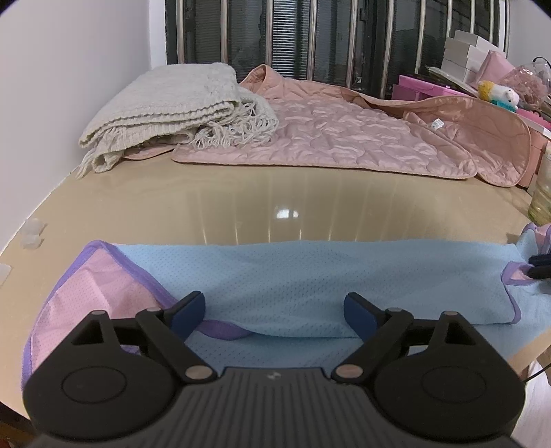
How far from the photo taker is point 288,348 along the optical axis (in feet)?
0.448

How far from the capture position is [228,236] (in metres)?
0.219

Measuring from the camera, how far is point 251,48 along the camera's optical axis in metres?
0.638

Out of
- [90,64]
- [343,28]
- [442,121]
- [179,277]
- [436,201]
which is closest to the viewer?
[179,277]

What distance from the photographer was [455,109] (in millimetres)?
480

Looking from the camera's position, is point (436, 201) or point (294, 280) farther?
point (436, 201)

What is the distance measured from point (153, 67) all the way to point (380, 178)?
83.1 centimetres

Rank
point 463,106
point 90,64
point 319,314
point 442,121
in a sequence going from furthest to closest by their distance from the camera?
point 442,121
point 463,106
point 90,64
point 319,314

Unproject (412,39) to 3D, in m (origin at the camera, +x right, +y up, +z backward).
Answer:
(0.483, 0.682, -0.608)

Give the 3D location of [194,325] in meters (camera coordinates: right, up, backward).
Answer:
(-0.040, -0.046, -0.120)

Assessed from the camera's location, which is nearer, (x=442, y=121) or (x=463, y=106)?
(x=463, y=106)

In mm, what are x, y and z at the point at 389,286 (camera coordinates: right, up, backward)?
(82, -37, -169)

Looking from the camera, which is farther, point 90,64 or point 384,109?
point 384,109

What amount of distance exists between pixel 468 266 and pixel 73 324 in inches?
12.54

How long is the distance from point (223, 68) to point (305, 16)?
426mm

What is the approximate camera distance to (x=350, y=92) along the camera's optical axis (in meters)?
0.698

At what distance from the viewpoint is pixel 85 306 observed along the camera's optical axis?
148 millimetres

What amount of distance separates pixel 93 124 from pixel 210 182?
0.851 feet

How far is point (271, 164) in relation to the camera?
326 millimetres

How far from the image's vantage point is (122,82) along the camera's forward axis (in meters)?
0.499

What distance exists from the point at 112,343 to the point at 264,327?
0.310 feet

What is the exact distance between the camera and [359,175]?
0.316 meters

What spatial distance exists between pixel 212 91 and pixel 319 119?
0.811ft
